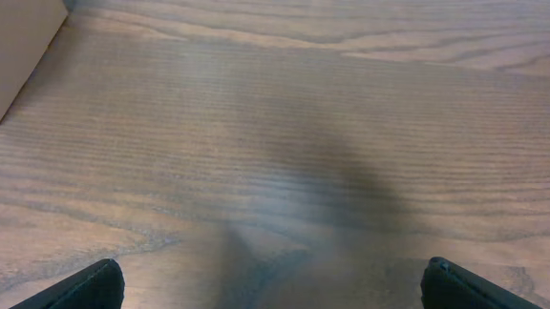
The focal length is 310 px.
Left or right: which way must the jaws travel to line up with the box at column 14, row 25?
left
Should the gripper go up or down in the onboard camera view so it's aimed squarely at the box?
up
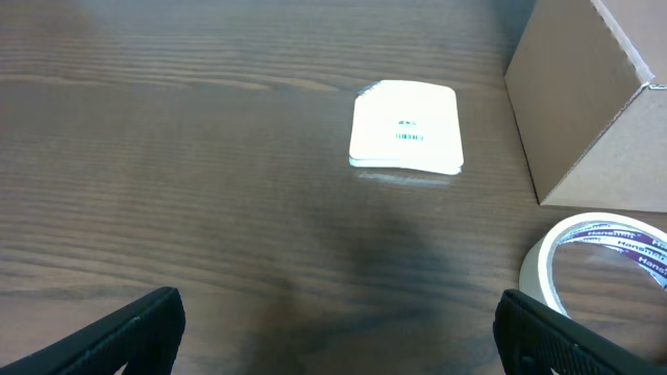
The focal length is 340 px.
Left or right: which way must the jaws travel to line up with the box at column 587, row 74?
right
Should the gripper go up or down in the onboard camera view so it's aimed squarely at the box?
up
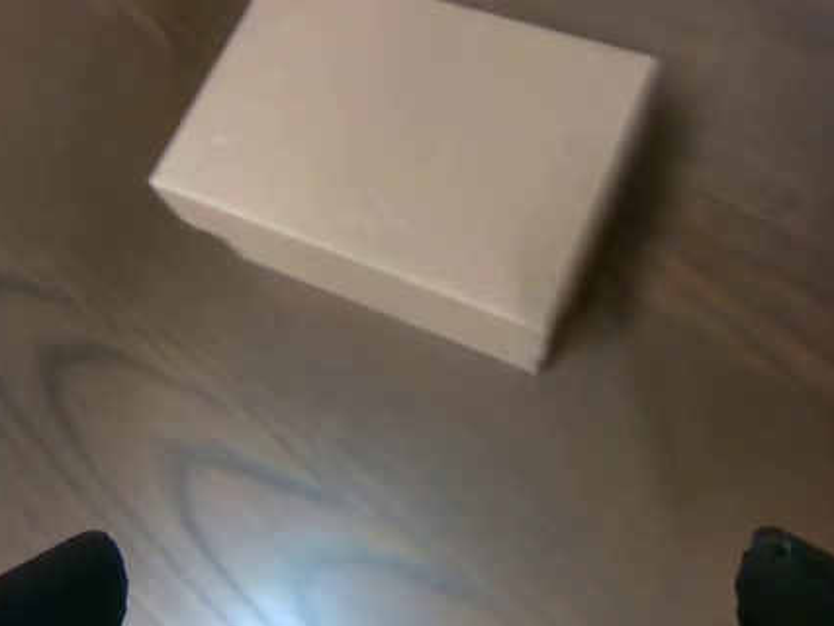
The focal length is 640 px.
Left or right: which way must the jaws travel to line up with the box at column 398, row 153?
left
Should the gripper go up or down in the onboard camera view so it's aimed squarely at the box?
up
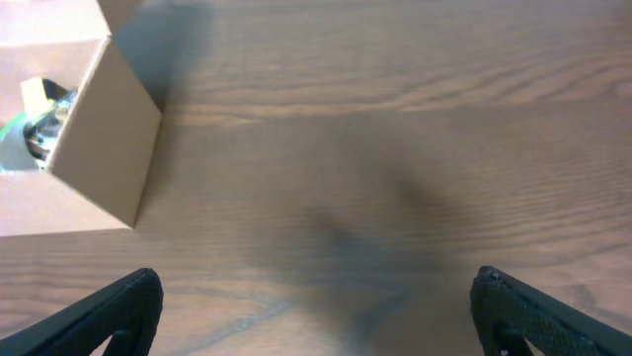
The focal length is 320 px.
Left or right: which way must the jaws travel to line up with the box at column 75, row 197?
left
